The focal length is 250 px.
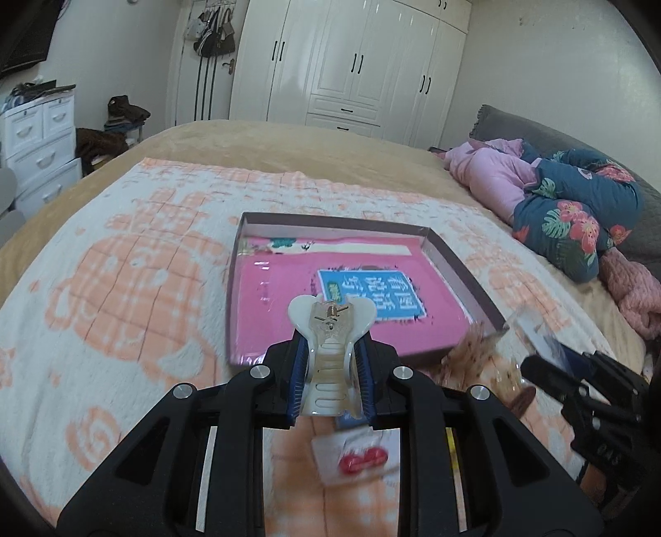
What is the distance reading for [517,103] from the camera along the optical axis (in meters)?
1.418

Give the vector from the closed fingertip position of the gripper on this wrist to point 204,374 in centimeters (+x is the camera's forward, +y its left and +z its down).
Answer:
(4.7, 10.3, 5.8)

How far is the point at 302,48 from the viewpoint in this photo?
5.976ft

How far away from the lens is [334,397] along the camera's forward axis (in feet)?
0.312

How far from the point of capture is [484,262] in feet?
1.409

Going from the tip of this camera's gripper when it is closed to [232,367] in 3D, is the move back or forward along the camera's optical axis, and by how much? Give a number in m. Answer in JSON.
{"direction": "forward", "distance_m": 0.029}

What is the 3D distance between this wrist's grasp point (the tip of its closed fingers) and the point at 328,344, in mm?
26

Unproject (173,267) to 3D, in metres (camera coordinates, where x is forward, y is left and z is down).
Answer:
(0.262, 0.186, 0.005)

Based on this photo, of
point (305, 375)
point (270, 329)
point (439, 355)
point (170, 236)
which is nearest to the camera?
point (305, 375)

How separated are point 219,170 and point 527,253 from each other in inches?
32.21

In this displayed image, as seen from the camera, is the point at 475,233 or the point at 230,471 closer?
the point at 230,471

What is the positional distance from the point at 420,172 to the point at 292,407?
109.3cm

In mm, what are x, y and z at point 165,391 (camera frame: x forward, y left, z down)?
(152, 130, 102)

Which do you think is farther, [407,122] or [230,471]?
[407,122]

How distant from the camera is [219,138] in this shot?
863mm

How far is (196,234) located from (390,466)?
353mm

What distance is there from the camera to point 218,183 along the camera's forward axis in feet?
1.563

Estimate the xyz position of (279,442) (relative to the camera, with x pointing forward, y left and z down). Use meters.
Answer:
(0.147, 0.036, 0.128)

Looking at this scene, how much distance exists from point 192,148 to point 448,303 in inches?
32.76

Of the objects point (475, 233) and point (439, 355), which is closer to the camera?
point (439, 355)

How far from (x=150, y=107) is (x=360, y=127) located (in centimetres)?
239.6

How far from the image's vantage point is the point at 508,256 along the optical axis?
48.4 cm

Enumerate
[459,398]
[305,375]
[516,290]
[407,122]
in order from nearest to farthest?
[459,398] < [305,375] < [516,290] < [407,122]

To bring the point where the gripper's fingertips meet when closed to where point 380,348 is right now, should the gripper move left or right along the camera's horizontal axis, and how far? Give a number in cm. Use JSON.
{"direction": "right", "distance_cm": 2.0}

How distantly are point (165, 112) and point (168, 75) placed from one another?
1.639ft

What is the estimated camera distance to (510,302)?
0.342m

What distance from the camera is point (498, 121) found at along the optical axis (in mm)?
1505
